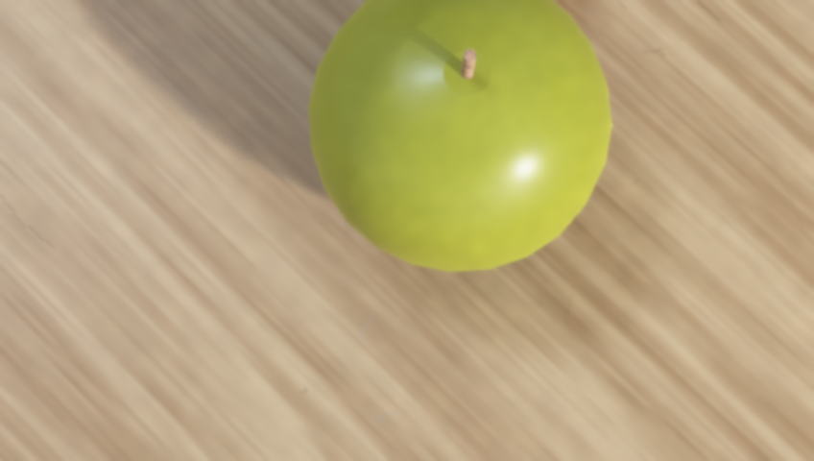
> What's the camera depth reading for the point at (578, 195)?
28.4 cm.
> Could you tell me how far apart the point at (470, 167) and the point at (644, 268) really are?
7.5 cm.
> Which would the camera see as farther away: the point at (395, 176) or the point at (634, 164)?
The point at (634, 164).
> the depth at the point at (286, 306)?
32.1 cm.
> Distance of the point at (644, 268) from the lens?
32.4 cm.
